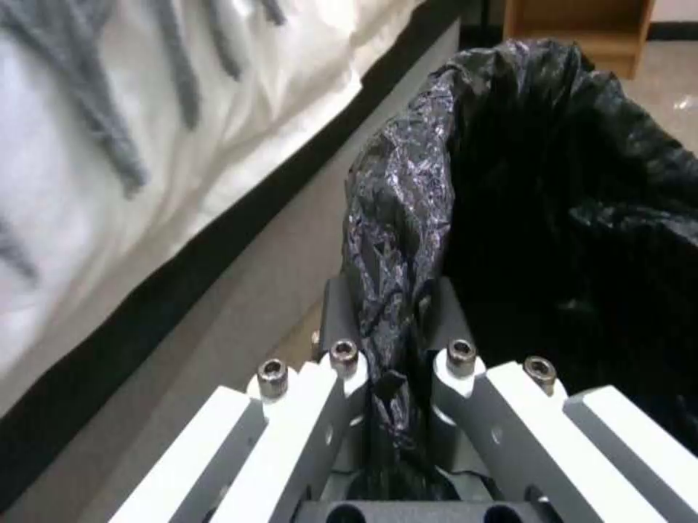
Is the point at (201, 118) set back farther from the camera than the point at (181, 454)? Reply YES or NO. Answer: YES
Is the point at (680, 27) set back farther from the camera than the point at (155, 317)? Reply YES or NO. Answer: YES
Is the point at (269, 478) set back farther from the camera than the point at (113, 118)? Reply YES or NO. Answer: NO
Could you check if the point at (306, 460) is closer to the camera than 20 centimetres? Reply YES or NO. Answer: YES
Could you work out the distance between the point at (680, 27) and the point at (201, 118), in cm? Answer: Somewhere around 163.2 centimetres.
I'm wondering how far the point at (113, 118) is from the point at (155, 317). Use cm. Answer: They're about 16.3 centimetres apart.
